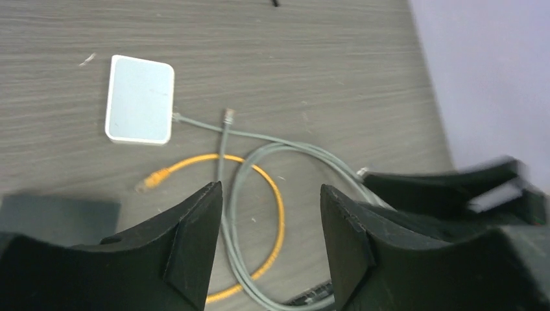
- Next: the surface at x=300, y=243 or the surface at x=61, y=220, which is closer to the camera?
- the surface at x=61, y=220
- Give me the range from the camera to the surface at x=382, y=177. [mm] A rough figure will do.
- 266 millimetres
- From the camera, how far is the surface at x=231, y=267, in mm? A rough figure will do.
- 373 millimetres
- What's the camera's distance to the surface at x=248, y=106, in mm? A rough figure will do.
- 425 millimetres
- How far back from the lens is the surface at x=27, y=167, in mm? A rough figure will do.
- 295 millimetres
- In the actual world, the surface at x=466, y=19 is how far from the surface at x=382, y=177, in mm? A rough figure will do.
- 552 millimetres
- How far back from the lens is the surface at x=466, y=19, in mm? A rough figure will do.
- 596 millimetres
